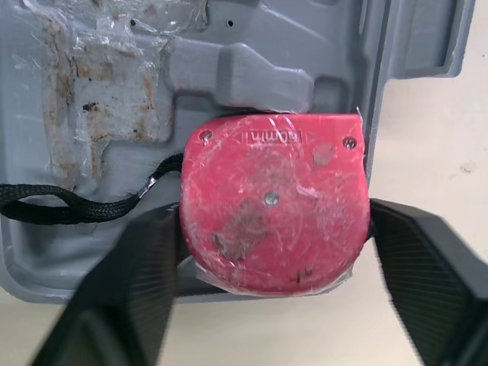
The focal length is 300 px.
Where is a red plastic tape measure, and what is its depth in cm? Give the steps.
Position in the image: (275, 200)
Edges: (181, 204), (368, 204)
Span in the image = 368 - 181 = 187 px
Actual span ≈ 5.6 cm
Distance from the camera = focal length · actual span / span in the image = 300 · 5.6 / 187 = 9.0 cm
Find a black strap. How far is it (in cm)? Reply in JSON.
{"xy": [80, 210], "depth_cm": 9.1}
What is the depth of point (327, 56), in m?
0.110
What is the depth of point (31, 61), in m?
0.081
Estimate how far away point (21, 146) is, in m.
0.083
